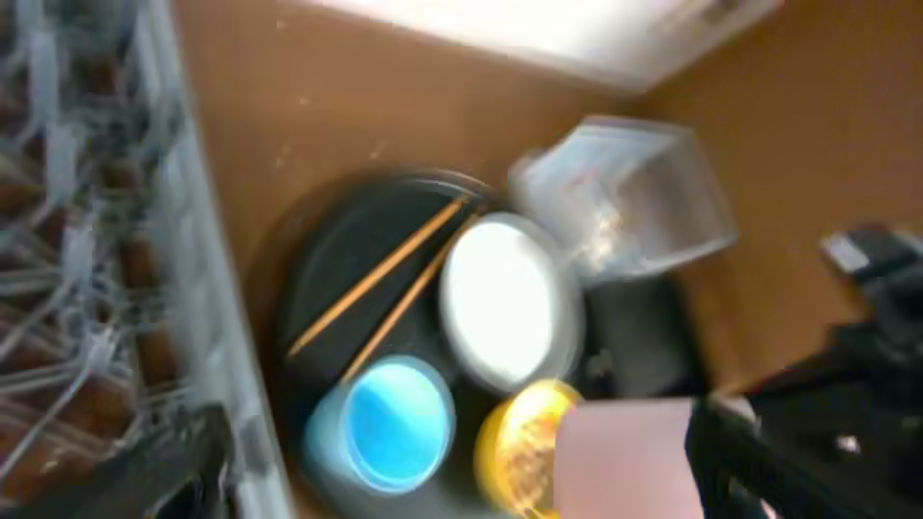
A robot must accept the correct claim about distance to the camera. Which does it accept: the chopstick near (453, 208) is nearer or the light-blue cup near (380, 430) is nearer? the light-blue cup is nearer
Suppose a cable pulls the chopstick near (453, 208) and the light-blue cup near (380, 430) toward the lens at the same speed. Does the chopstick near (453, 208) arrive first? no
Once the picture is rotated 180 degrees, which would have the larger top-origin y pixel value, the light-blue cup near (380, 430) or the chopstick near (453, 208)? the chopstick
